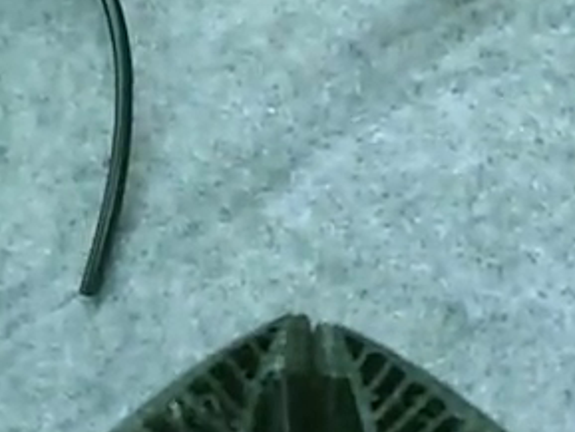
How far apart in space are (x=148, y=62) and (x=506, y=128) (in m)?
0.079

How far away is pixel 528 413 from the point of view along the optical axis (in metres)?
0.153

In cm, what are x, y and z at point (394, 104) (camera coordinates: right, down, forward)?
(2.1, -2.2, 17.6)

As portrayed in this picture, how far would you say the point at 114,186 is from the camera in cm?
19.0

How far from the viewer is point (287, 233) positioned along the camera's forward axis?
0.175 metres

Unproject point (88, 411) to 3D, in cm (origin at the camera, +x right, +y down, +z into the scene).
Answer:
(-3.8, 3.7, 18.0)

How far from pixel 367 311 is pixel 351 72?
4.9cm

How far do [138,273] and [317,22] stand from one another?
6.3 centimetres

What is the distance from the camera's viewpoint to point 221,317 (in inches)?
6.93

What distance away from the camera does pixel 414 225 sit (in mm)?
167

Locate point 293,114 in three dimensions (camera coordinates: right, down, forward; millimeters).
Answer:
(1, -21, 182)

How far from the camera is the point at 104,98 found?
0.659ft

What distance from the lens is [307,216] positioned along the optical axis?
175 mm

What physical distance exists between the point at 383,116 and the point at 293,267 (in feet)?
0.113

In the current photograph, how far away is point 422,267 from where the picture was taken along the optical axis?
0.539ft

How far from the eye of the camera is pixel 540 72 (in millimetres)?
168
